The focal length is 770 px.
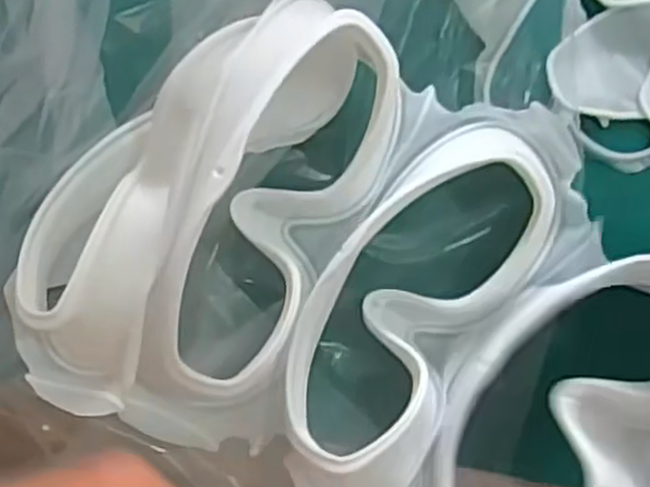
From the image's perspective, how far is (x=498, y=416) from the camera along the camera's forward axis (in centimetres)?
33.9

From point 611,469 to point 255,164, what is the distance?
0.16 m

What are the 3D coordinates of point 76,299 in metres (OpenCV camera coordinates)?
(-0.080, 0.018, 0.238)

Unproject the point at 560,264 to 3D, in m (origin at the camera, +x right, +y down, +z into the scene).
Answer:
(0.085, 0.009, 0.300)

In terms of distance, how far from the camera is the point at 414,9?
11.86 inches

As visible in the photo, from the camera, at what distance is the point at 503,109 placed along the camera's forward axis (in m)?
0.30

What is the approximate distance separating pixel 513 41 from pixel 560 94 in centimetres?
2.6

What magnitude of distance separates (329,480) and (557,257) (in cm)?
11.8

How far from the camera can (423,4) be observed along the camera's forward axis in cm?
30.3

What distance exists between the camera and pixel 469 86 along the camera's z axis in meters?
0.31

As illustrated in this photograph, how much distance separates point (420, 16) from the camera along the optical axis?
0.30 m

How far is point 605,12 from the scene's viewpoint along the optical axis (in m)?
0.31

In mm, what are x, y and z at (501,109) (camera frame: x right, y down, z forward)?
(63, -48, 303)

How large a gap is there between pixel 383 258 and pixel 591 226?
76 millimetres

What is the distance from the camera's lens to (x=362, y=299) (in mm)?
293

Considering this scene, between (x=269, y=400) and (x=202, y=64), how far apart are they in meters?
0.12

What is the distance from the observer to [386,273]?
11.67 inches

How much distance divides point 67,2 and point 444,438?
0.19 m
